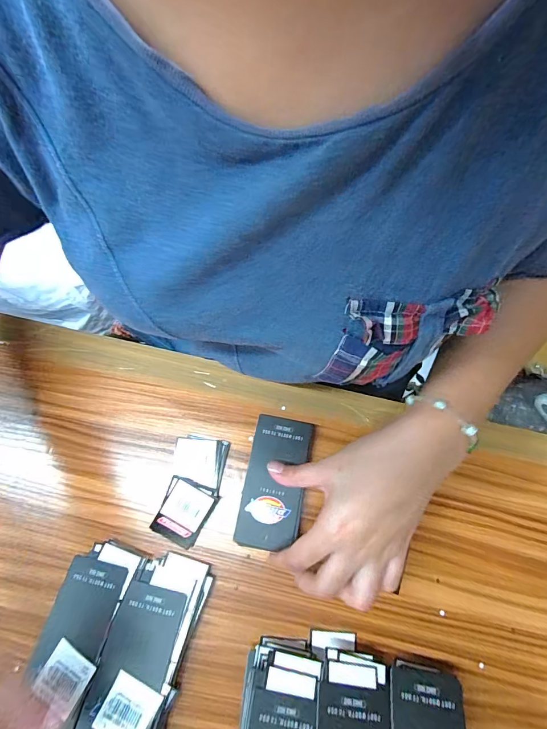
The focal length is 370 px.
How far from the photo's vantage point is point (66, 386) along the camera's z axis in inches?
13.89

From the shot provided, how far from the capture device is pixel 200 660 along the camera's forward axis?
0.966ft

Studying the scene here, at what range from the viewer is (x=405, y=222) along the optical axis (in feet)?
0.532

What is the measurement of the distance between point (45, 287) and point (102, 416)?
0.673 m

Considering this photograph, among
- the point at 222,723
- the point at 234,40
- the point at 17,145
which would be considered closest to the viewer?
the point at 234,40

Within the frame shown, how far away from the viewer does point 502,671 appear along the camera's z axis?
0.294 metres

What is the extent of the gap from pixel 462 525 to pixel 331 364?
21.8cm

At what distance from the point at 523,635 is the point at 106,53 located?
0.455 meters

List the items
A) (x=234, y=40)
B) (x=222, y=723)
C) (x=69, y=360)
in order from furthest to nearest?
(x=69, y=360) → (x=222, y=723) → (x=234, y=40)

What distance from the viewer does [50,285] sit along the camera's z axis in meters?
0.864

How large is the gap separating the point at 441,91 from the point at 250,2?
68 millimetres

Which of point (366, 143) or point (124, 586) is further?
point (124, 586)

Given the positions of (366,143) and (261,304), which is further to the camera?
(261,304)

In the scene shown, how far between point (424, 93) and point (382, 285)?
77 mm

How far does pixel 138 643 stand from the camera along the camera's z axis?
278 millimetres

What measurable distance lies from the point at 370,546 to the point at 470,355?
0.148 metres

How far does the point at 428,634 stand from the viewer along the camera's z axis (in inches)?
11.85

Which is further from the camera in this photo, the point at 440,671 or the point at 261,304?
the point at 440,671

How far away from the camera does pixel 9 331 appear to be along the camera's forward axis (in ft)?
1.178

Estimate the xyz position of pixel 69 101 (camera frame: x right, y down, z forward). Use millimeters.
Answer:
(-82, -106, 149)

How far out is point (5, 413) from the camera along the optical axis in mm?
349

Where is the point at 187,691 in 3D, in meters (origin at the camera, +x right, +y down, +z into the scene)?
(-0.067, 0.253, 0.287)

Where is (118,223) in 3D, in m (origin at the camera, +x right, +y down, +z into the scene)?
(-0.079, -0.072, 0.190)
